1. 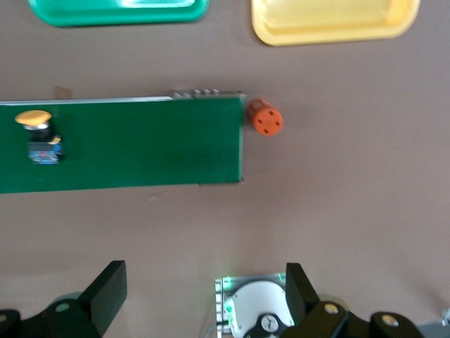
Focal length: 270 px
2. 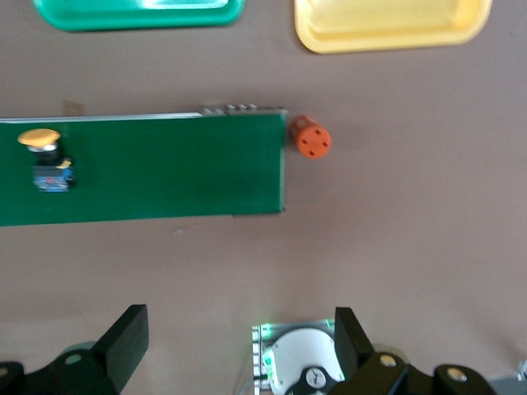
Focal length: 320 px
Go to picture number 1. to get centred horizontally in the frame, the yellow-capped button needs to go right.
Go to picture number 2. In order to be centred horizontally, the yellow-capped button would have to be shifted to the right.
